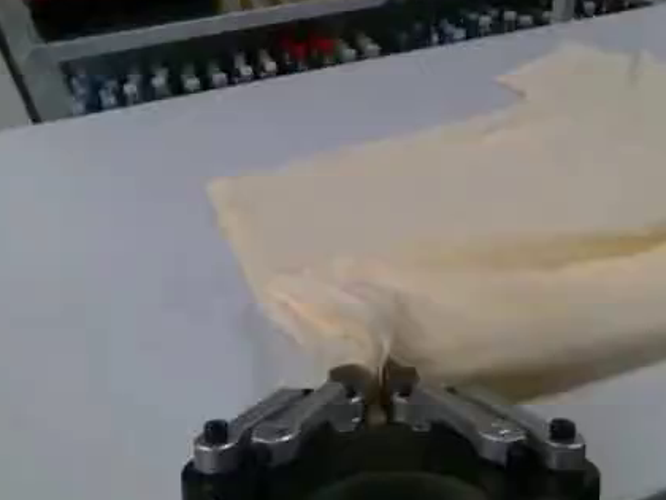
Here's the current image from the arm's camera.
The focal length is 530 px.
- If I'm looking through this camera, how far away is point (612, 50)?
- 640 mm
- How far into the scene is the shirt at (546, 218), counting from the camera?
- 369 mm
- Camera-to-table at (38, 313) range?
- 344 mm
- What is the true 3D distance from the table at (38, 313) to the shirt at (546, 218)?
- 351 mm
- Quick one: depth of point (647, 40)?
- 656 mm
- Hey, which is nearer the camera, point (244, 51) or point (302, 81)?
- point (302, 81)
